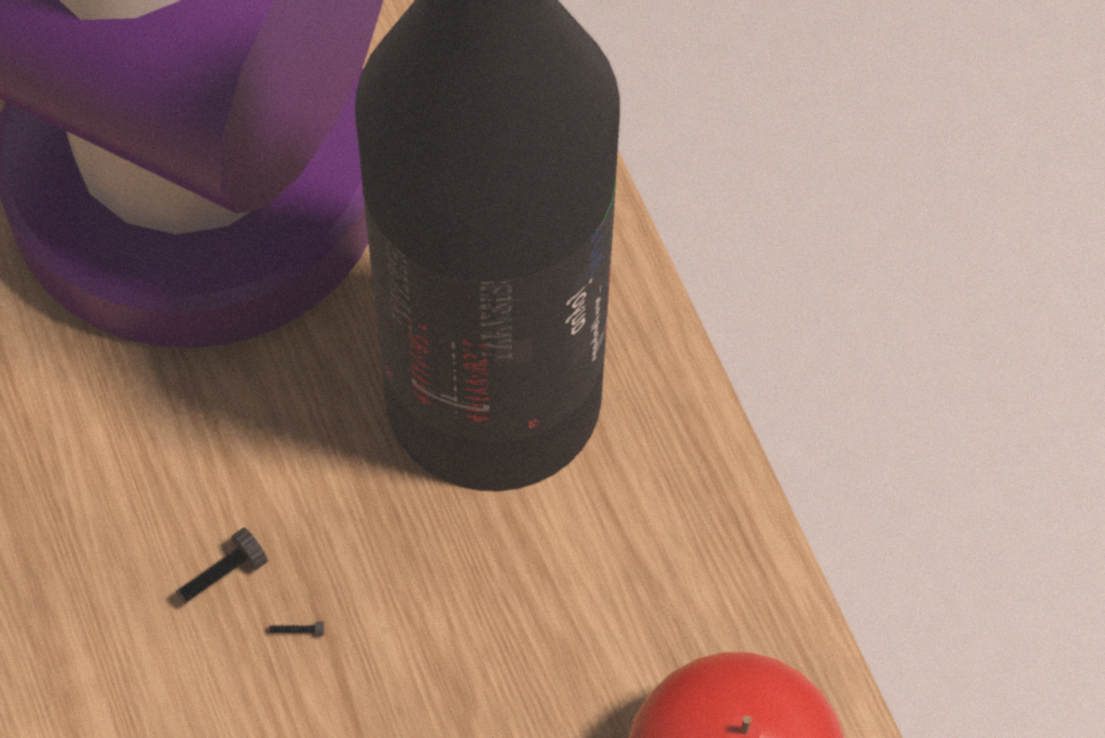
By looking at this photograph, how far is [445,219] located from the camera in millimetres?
726

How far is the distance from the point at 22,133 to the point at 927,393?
41.57 inches

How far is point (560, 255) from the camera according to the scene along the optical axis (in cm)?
75.4

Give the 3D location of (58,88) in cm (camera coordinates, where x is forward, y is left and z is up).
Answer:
(80.6, 15.4, 8.7)

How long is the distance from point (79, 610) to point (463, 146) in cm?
25.2

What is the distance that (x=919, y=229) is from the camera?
191.9cm

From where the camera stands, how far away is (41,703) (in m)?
0.853

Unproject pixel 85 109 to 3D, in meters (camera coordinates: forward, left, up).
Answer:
(0.807, 0.146, 0.081)

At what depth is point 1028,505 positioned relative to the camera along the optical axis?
1.819 meters

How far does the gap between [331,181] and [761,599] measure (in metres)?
0.208

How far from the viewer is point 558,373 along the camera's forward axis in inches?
32.39

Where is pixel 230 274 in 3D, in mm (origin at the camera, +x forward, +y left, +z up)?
(886, 110, 32)

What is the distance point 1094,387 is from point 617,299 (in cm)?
100.8

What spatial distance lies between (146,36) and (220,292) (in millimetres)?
126

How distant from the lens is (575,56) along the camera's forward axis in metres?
0.711

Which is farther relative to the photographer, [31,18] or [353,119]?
[353,119]

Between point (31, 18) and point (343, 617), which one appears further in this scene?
point (343, 617)

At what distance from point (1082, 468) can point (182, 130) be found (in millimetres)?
1159

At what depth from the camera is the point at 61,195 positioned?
899mm

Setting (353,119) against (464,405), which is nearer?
(464,405)

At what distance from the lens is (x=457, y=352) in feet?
2.616
